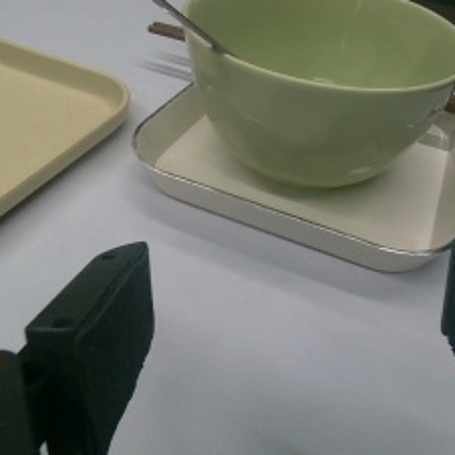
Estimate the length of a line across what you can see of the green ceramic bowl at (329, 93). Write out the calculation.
True span ≈ 9.6 cm
Edges: (200, 93), (449, 93)
Apparent span = 449 − 200 = 249 px
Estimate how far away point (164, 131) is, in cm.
21.8
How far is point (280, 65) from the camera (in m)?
0.239
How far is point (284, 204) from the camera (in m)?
0.202
